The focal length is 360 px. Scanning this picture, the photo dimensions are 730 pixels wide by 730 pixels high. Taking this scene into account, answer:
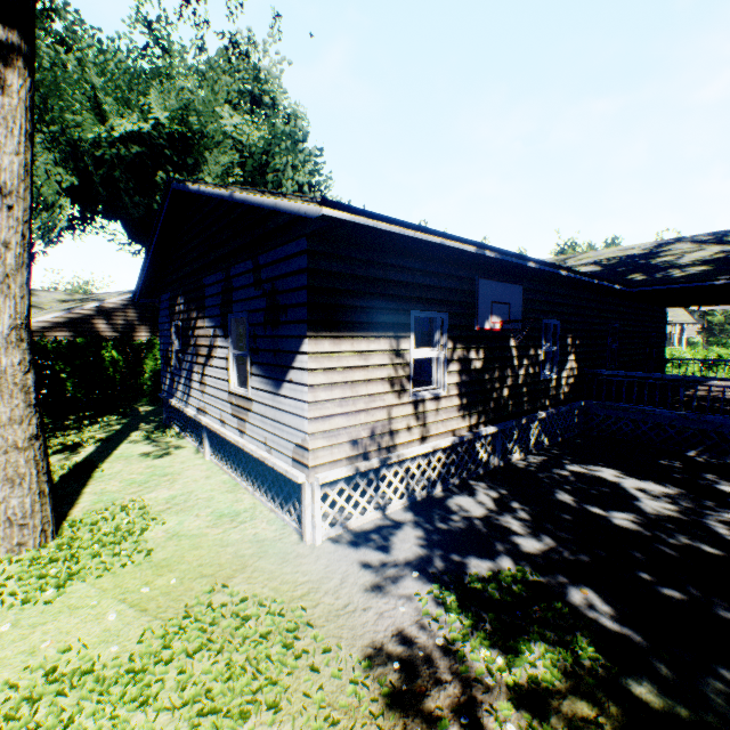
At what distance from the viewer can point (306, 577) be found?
4.71 m

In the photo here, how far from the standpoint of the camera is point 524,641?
12.0 ft

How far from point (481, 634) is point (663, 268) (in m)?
11.6

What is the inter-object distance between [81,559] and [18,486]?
1.39 m

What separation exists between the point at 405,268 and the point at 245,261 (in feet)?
9.58

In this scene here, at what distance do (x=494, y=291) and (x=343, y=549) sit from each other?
552 centimetres

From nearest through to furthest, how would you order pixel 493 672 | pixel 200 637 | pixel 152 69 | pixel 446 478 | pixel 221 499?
pixel 493 672 → pixel 200 637 → pixel 221 499 → pixel 446 478 → pixel 152 69

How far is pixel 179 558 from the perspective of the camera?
512 centimetres

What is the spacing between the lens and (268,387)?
6195mm

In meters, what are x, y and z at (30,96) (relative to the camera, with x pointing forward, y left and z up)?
(5.11, 4.69, 3.76)

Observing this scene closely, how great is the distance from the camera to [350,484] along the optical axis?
590 cm

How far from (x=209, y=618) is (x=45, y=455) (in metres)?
3.71

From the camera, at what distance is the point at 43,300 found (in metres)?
20.3

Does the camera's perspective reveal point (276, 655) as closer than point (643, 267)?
Yes

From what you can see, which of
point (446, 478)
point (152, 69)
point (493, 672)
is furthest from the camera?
point (152, 69)

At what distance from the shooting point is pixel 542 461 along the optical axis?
9117mm

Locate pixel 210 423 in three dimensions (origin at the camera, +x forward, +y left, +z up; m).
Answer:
(8.48, 3.59, -1.37)

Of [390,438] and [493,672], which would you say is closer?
[493,672]

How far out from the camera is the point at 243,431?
718 cm

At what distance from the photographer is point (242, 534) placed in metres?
5.75

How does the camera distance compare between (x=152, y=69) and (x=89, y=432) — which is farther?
(x=152, y=69)

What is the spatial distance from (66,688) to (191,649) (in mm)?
994

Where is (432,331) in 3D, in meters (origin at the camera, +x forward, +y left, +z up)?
(16.17, -3.01, 1.49)
